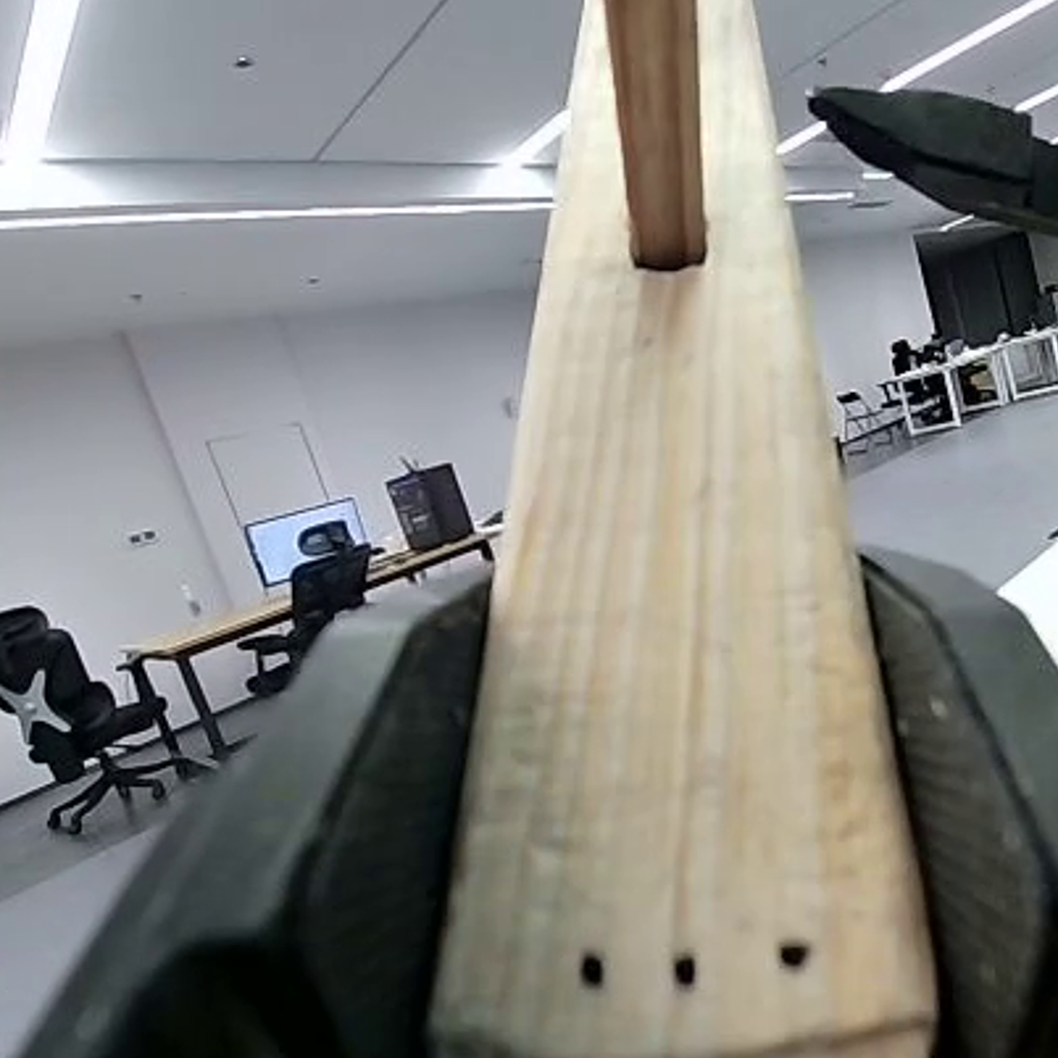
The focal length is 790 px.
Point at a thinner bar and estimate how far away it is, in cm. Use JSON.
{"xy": [648, 59], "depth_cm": 9.2}
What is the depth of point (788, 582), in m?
0.09
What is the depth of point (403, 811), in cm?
6.9
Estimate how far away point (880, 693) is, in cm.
8.1
